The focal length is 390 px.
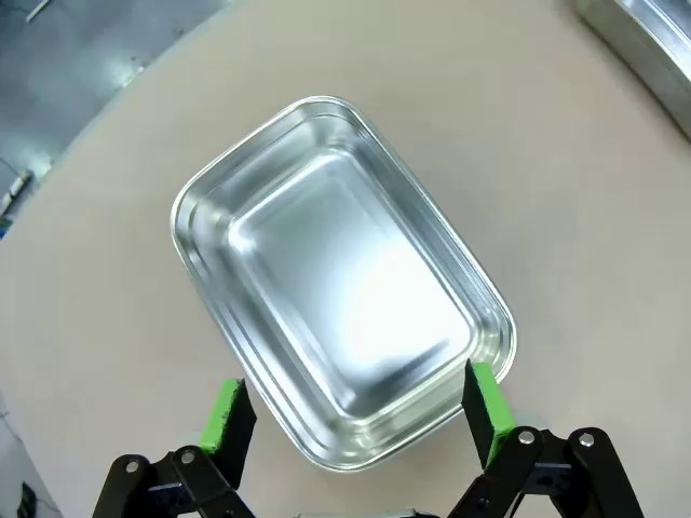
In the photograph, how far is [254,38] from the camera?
0.929 ft

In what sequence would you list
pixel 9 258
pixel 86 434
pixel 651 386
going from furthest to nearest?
pixel 9 258, pixel 86 434, pixel 651 386

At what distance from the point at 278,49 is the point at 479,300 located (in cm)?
24.2

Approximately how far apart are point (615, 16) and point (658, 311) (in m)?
0.234

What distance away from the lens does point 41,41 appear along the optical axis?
1612mm

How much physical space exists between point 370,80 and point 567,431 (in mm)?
282

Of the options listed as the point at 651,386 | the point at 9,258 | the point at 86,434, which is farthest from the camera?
the point at 9,258

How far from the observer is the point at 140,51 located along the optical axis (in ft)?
4.696

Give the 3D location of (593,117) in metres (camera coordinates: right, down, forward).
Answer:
(0.185, -0.111, 0.238)

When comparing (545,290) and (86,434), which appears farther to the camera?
(86,434)

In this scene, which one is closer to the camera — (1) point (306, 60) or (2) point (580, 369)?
(2) point (580, 369)

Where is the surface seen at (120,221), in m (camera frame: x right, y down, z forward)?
(-0.182, -0.035, 0.279)

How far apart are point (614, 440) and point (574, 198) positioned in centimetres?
17.5

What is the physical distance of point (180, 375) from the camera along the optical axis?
25.7cm

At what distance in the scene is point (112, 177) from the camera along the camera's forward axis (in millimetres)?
286

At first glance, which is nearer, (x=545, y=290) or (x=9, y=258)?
(x=545, y=290)

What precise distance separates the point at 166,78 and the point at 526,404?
37.8 cm

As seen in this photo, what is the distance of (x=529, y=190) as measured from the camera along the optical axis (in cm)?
23.9

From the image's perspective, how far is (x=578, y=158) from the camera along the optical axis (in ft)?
0.777

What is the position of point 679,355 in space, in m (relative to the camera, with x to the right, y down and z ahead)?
(0.247, 0.067, 0.208)

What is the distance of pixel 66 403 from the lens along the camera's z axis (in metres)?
0.269

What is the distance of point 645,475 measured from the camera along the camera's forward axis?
0.201 metres

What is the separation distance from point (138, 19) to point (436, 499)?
7.018 feet
